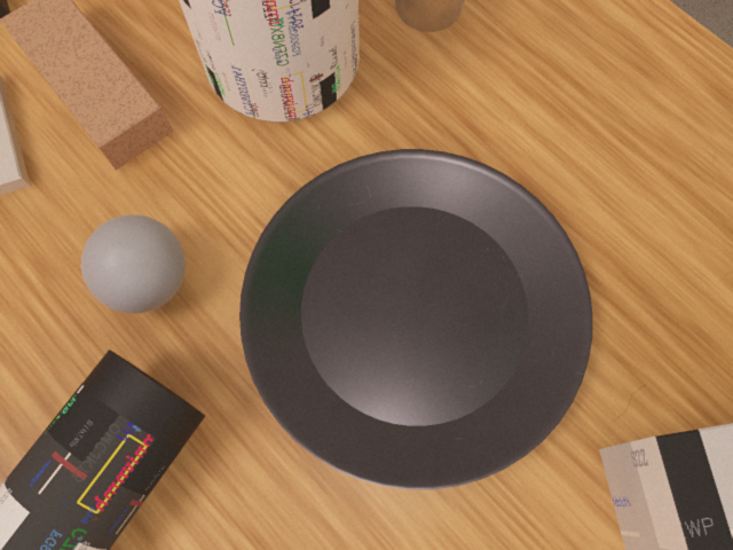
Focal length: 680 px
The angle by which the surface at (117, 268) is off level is 24°.
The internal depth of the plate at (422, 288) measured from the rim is 0.008 metres.
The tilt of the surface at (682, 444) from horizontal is 0°.
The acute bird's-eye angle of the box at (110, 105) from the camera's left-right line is 51°.
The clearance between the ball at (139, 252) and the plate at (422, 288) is 0.024 metres.
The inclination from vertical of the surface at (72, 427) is 70°.
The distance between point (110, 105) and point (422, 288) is 0.157 metres.
